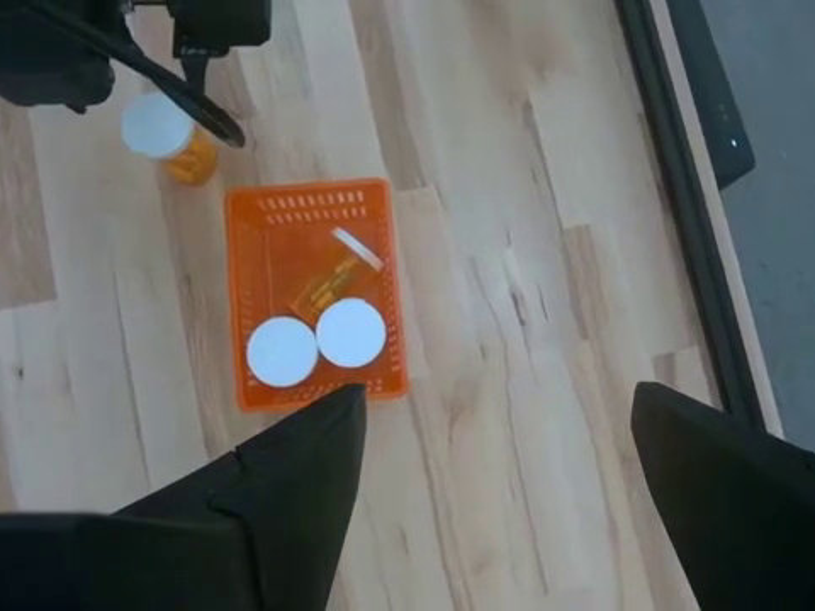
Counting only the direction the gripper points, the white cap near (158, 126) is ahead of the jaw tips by 0.292 m.
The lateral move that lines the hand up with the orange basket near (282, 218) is 0.134 m to the left.
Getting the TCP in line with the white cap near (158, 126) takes 0.204 m to the left and 0.041 m up.
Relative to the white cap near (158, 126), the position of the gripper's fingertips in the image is lower.
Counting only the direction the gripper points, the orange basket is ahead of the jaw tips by 0.316 m.
